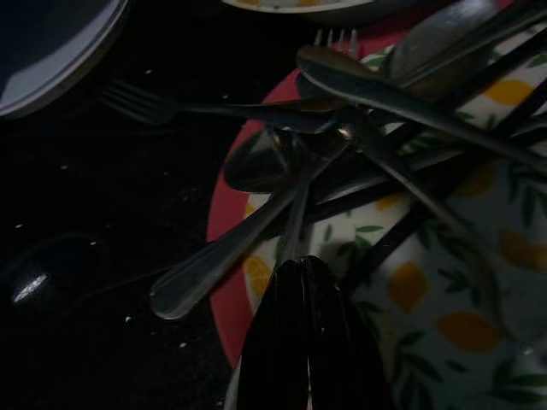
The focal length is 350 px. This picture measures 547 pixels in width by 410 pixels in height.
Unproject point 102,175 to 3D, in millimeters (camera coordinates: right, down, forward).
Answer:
(-119, -21, 233)

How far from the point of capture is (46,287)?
0.692 ft

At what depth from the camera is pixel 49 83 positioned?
283 millimetres

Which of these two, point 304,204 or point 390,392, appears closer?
point 390,392

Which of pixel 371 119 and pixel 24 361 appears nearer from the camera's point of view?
pixel 371 119

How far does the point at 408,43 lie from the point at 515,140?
6.5 cm

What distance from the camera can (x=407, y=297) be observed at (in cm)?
12.9

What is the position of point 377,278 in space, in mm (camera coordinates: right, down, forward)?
(39, 28, 135)

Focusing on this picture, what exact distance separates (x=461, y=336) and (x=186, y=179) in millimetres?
153

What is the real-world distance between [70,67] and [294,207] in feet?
0.84

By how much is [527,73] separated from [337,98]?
0.07 meters

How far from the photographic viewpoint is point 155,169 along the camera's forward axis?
21.3cm

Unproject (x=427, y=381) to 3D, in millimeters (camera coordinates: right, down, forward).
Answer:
(51, 60, 118)

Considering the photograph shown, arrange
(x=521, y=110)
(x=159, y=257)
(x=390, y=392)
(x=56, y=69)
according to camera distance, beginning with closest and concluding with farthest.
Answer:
(x=390, y=392) < (x=521, y=110) < (x=159, y=257) < (x=56, y=69)

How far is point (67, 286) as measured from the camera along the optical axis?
0.675 ft

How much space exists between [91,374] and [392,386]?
0.500ft

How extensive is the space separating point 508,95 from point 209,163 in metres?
0.14

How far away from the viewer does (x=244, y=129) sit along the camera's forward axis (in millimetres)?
170

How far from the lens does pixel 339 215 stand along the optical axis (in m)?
0.15

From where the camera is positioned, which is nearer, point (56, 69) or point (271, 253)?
point (271, 253)

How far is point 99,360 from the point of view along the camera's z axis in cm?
18.1

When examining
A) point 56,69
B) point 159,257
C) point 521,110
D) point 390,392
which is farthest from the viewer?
point 56,69

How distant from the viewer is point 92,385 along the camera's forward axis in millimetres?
177
